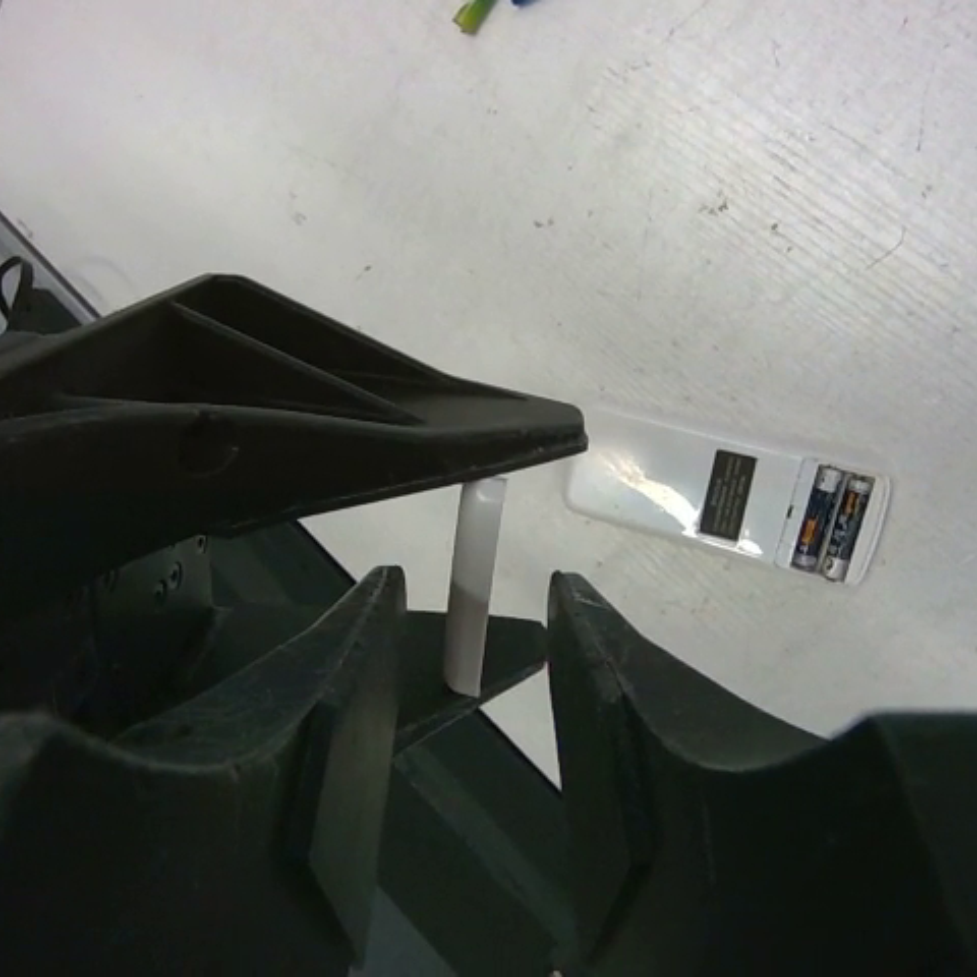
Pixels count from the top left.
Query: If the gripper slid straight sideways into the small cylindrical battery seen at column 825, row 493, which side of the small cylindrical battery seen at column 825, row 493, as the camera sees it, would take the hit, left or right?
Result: left
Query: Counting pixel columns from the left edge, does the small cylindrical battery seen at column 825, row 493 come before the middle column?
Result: no
